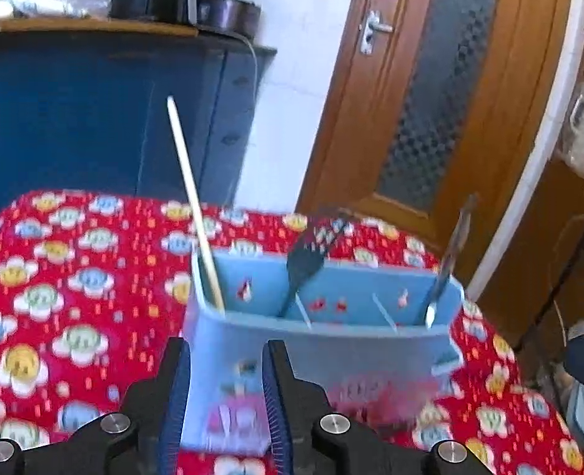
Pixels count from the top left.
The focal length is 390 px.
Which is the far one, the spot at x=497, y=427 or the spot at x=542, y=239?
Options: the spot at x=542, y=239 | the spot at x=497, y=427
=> the spot at x=542, y=239
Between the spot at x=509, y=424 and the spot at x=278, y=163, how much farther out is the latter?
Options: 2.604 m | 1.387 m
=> 1.387 m
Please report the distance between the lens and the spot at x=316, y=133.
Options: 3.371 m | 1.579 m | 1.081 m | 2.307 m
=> 1.579 m
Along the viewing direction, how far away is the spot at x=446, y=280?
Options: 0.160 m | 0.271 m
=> 0.271 m
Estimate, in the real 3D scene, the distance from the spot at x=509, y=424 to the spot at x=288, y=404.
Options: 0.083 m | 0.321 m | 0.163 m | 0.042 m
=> 0.321 m
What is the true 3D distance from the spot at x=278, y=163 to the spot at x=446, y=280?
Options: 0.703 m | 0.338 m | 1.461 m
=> 1.461 m
